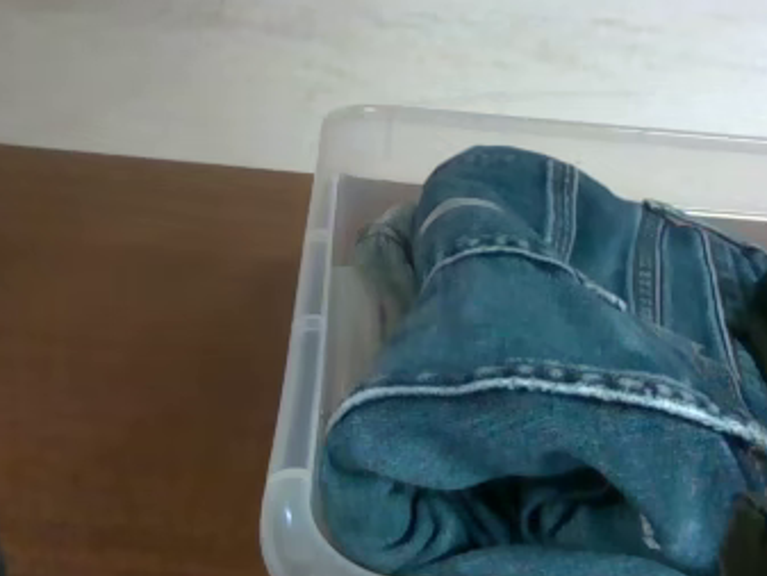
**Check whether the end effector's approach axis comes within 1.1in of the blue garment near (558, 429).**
no

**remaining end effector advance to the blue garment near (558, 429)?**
6.6cm more.

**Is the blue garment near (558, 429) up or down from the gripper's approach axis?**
It's down.

